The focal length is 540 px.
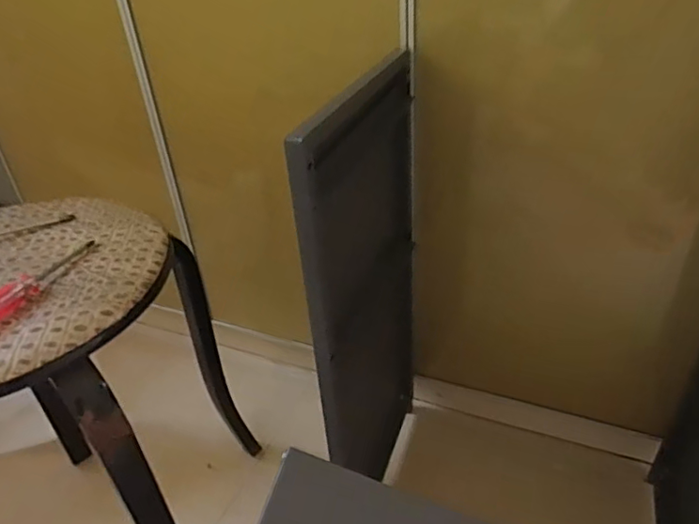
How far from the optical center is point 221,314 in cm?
103.5

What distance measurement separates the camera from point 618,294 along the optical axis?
3.064 feet

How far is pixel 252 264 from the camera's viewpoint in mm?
1033

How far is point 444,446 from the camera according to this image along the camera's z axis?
3.136 feet

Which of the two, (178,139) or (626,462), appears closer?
(626,462)

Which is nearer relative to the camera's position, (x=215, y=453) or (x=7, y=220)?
(x=7, y=220)

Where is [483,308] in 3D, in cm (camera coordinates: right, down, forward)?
(25.0, 8.7, 100.0)

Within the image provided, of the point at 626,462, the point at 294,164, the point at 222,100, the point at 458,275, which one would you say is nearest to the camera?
the point at 294,164

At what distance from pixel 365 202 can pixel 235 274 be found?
1.736 feet

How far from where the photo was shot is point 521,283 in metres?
1.012

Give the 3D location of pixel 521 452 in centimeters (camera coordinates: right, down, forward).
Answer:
(29.3, 32.3, 90.9)

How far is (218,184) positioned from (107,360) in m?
0.354

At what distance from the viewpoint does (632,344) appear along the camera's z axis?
862 mm

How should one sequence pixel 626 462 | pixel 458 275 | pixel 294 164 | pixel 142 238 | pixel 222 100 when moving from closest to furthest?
pixel 294 164 < pixel 142 238 < pixel 626 462 < pixel 222 100 < pixel 458 275

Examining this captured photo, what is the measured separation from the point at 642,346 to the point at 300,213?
691 millimetres

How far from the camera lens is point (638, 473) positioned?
784 mm

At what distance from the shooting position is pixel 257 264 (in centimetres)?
103.3

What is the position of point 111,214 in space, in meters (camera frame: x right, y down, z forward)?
(-0.245, -0.049, 0.560)

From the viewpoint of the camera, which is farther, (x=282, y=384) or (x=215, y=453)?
(x=282, y=384)

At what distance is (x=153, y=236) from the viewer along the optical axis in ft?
1.734

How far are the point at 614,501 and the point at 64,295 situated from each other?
0.790 meters

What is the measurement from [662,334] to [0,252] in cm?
89.8

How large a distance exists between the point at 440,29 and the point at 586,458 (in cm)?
113.0
